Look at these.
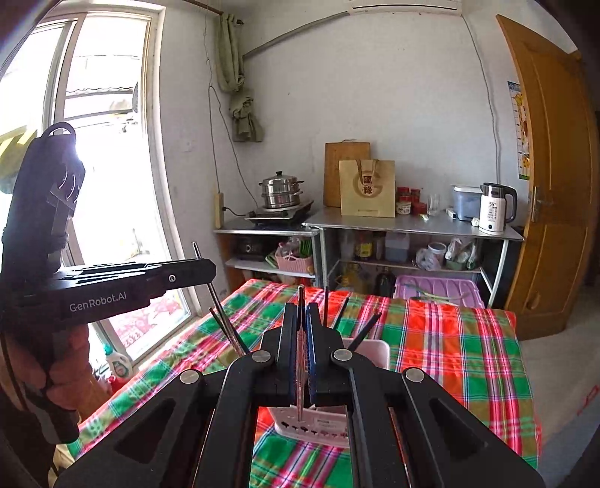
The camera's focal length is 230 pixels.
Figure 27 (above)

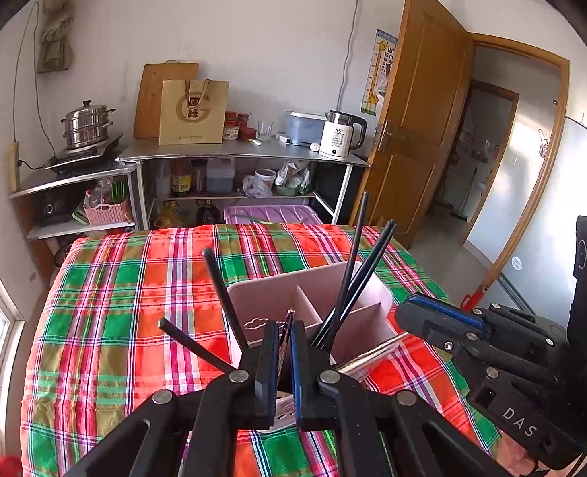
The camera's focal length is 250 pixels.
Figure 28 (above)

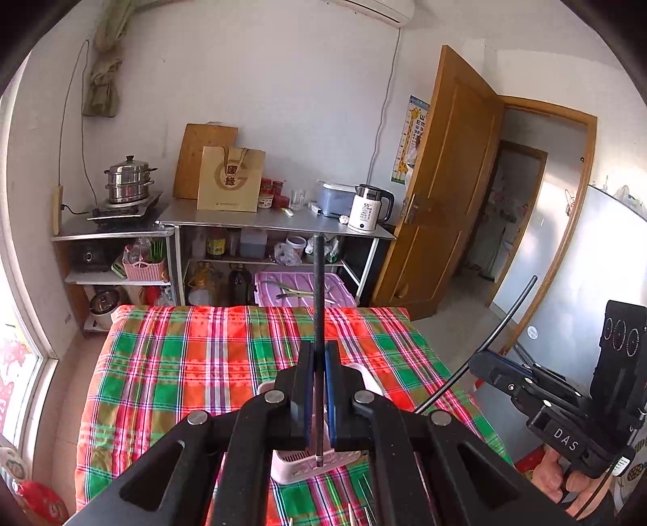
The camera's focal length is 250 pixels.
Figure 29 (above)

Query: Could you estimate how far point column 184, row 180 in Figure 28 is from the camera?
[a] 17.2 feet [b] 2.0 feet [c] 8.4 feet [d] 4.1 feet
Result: [d]
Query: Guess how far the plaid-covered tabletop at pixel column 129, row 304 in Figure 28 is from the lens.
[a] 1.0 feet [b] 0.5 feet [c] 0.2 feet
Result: [a]
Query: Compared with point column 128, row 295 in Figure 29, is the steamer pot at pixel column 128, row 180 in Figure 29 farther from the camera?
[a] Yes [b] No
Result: [b]
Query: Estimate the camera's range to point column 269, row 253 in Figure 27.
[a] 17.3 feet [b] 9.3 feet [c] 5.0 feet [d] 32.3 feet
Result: [c]
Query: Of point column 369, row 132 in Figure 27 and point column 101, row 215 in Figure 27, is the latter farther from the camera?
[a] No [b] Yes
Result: [b]
